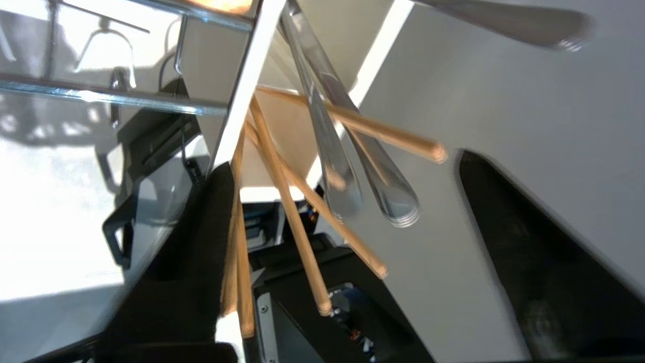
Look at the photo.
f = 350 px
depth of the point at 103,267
That's 1.021 metres.

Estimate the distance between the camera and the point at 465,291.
Somewhere near 0.200 metres.

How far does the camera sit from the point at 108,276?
Its depth is about 1.048 metres.

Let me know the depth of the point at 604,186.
Close to 0.148 metres.

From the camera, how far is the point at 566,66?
I'd say 0.164 metres.

